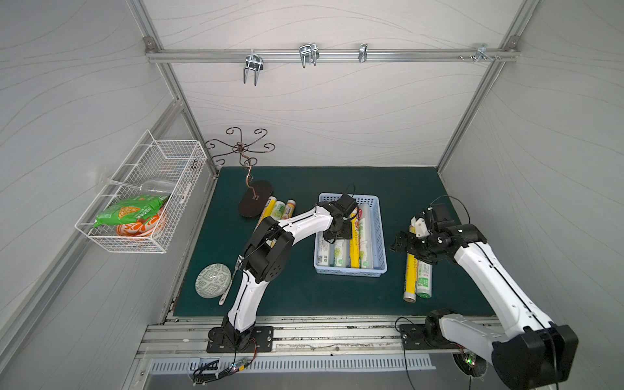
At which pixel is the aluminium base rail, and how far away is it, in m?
(289, 340), 0.757 m
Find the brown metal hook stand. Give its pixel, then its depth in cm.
(252, 204), 107.6 cm
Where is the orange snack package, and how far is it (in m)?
(140, 227), 0.633 m
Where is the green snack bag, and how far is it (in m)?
(138, 208), 0.555 m
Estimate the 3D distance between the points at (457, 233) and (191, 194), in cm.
73.6
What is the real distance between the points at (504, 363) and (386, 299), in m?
0.416
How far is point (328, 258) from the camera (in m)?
0.886
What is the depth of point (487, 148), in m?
0.934
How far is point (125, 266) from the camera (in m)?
0.683
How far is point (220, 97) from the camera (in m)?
0.958
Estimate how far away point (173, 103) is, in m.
0.920
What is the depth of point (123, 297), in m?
0.673
